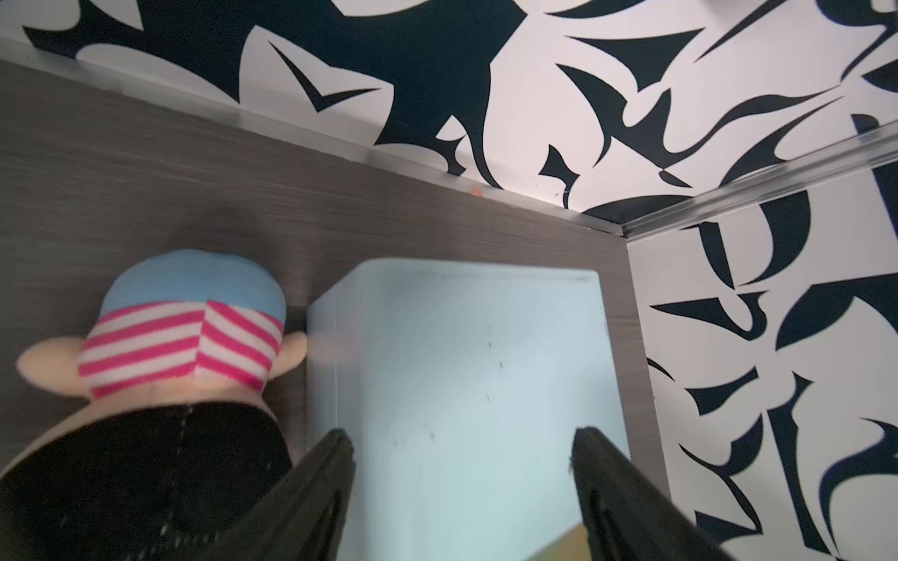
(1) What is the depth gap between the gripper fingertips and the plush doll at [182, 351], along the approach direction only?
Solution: 6.4 cm
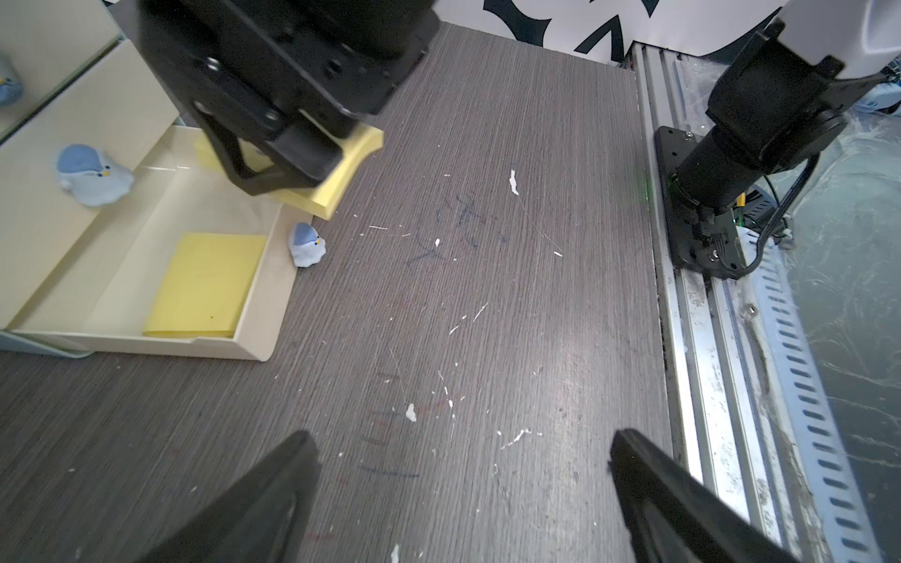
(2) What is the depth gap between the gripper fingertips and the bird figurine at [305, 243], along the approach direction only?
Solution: 16.0 cm
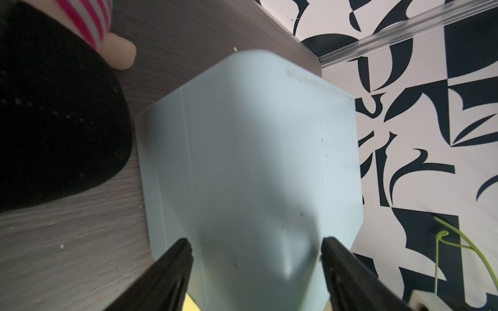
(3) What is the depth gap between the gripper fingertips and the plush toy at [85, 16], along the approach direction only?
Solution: 6.8 cm
